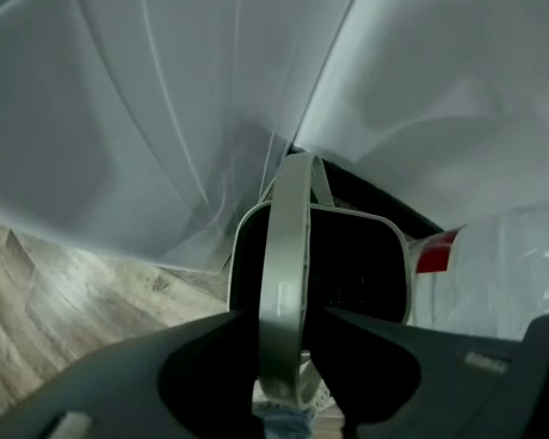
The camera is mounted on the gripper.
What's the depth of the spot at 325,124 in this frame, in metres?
0.278m
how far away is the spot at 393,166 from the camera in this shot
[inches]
11.5in
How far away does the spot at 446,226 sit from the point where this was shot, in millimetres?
356mm
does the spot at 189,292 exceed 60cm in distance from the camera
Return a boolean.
false
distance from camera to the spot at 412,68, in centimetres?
14.4cm
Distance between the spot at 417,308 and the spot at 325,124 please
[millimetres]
320mm
